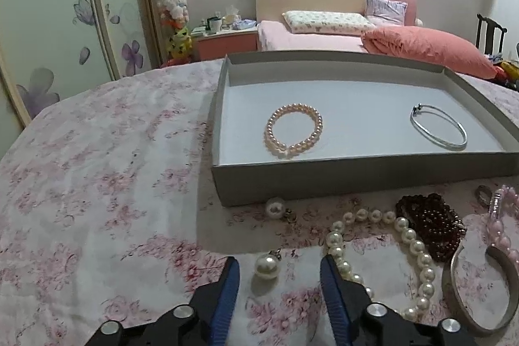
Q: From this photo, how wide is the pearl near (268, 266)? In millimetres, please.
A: 13 millimetres.
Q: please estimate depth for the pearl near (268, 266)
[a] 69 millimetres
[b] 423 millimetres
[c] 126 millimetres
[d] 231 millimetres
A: [c]
